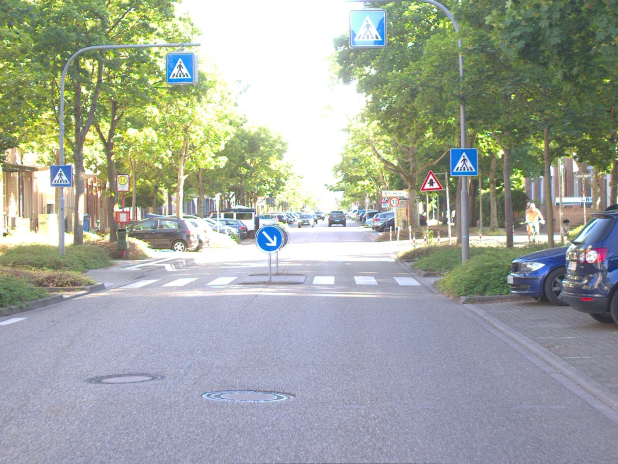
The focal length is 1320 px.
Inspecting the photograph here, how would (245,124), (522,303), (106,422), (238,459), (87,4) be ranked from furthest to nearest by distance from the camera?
(245,124) → (87,4) → (522,303) → (106,422) → (238,459)

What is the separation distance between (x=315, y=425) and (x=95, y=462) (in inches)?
73.9

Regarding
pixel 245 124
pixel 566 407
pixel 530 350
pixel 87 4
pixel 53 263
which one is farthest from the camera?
pixel 245 124

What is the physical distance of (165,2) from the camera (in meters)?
39.3

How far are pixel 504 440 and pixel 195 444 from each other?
2.11 m

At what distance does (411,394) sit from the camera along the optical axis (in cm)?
1123

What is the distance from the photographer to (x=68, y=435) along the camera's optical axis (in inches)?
364

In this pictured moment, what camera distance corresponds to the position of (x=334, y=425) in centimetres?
952

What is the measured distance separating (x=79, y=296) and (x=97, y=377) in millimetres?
13905

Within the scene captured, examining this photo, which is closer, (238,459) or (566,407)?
(238,459)

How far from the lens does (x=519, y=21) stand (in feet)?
58.6

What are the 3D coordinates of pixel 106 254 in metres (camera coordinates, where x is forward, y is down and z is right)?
(39.64, 0.67, -6.03)

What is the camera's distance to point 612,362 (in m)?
13.5

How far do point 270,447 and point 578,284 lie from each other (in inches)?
369

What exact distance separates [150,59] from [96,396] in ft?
98.2

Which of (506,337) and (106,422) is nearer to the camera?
(106,422)

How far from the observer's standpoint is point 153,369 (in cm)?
1308

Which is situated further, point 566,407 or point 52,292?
point 52,292

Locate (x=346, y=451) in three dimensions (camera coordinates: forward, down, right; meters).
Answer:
(8.50, 1.40, 0.24)

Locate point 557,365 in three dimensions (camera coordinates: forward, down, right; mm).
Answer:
(13636, 1366, 2563)

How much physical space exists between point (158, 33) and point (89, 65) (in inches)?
136

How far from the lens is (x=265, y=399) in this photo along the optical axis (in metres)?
11.0

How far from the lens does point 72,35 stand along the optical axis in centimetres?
3734
